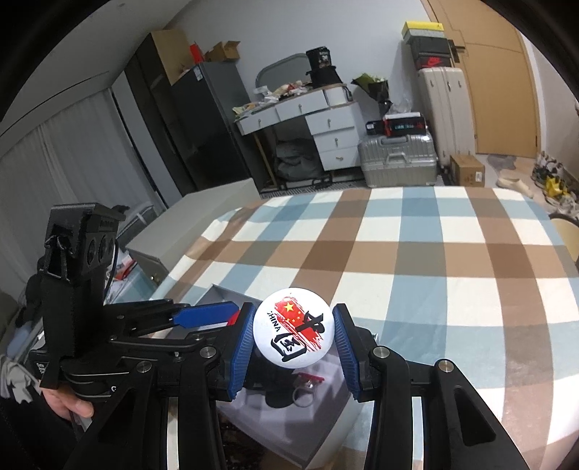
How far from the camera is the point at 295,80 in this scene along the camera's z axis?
5.016 feet

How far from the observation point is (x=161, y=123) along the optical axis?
76.56 inches

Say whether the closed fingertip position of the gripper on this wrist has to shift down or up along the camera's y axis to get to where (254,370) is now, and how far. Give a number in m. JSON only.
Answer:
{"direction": "down", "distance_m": 0.061}

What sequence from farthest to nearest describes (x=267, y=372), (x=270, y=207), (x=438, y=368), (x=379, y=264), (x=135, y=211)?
1. (x=135, y=211)
2. (x=270, y=207)
3. (x=379, y=264)
4. (x=267, y=372)
5. (x=438, y=368)

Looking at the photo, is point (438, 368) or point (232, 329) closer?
point (438, 368)

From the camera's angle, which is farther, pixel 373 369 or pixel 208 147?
pixel 208 147

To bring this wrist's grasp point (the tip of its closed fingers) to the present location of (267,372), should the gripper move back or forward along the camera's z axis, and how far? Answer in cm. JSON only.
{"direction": "forward", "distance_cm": 3.0}

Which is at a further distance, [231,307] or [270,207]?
[270,207]

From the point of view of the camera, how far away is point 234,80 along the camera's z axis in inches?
64.37

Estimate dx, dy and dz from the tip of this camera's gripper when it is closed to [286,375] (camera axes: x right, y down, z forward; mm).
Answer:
(-8, 64, 32)

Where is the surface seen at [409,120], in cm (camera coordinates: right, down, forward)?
(62.6, -72.1, 96.3)

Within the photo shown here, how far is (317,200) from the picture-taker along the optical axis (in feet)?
1.518

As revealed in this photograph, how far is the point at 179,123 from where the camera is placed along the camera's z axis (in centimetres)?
187.0

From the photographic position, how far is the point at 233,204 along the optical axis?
57.4 cm

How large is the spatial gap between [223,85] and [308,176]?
1.193 meters

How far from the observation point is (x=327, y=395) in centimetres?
15.9

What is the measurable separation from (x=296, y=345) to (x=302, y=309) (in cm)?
1.9

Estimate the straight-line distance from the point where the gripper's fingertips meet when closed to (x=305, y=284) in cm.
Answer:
15.1

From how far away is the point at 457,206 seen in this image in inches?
11.35

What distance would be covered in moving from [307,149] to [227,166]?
78.9 centimetres

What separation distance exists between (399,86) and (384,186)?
96.9 centimetres

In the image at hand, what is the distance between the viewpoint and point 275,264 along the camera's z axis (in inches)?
13.19

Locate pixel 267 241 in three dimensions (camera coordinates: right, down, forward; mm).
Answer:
(-50, -17, 397)

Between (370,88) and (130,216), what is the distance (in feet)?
6.960

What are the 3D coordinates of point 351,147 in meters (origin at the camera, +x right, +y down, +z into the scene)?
(0.399, -0.744, 1.440)

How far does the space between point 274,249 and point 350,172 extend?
1.459 metres

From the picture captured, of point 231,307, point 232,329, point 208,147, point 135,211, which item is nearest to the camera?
point 232,329
